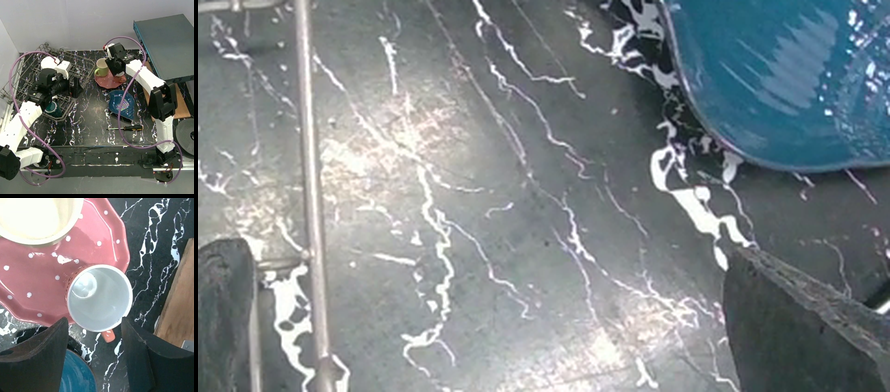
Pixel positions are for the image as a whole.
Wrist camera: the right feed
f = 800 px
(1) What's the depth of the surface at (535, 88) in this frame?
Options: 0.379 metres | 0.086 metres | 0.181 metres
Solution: 0.379 metres
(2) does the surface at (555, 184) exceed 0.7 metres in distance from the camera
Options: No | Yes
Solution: No
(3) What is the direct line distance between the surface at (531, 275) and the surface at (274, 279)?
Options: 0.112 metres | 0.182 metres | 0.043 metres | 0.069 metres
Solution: 0.112 metres
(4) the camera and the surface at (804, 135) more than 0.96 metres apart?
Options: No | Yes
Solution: No
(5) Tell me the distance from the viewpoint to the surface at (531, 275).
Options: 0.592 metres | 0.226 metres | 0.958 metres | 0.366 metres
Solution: 0.366 metres
